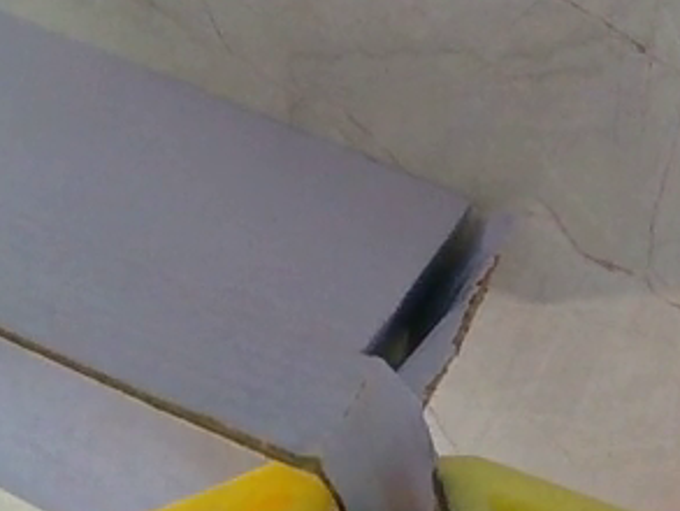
The point at (384, 168) sits 23 cm from the camera.
From the viewpoint of this photo, the point at (548, 419) is 24 cm away.
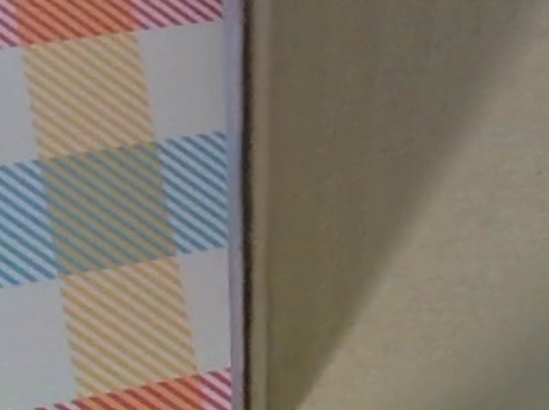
The point at (208, 400) sits 61 cm from the camera.
From the viewpoint of this photo, the point at (18, 73) is 61 cm away.
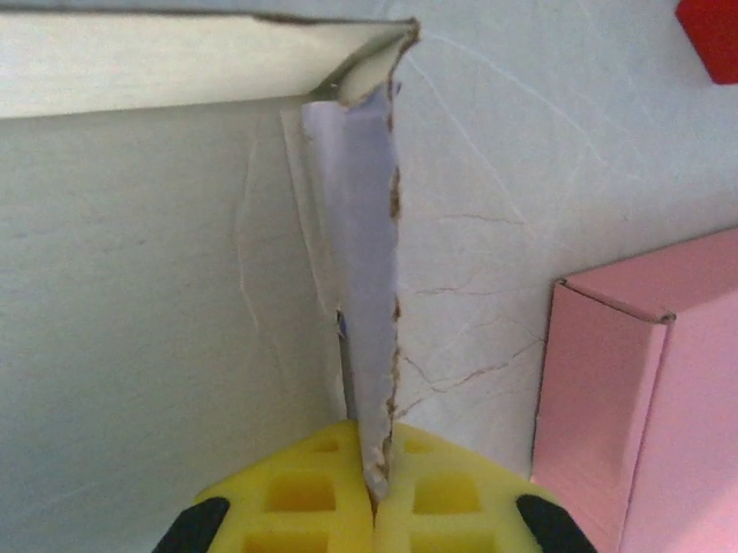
The point at (273, 285) sits 8 cm from the camera.
From the viewpoint of this photo, the point at (585, 95) is 10 cm away.
